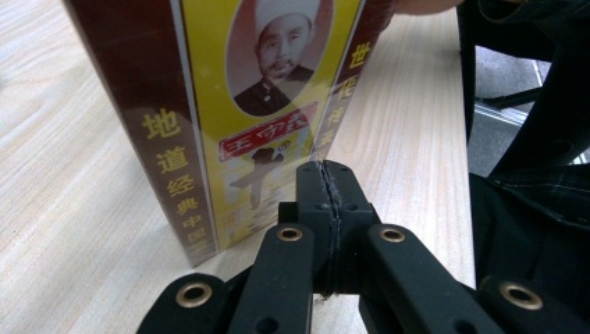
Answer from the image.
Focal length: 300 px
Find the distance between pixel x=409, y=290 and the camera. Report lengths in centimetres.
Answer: The camera is 5.4 centimetres from pixel x=409, y=290.
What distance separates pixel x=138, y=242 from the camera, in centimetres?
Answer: Looks like 12.4 centimetres.
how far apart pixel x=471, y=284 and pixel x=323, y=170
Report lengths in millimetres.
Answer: I'd say 94 millimetres.
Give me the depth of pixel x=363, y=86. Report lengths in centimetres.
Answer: 20.3 centimetres or so.
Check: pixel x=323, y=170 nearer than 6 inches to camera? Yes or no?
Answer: yes
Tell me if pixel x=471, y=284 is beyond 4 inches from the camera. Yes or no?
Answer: yes
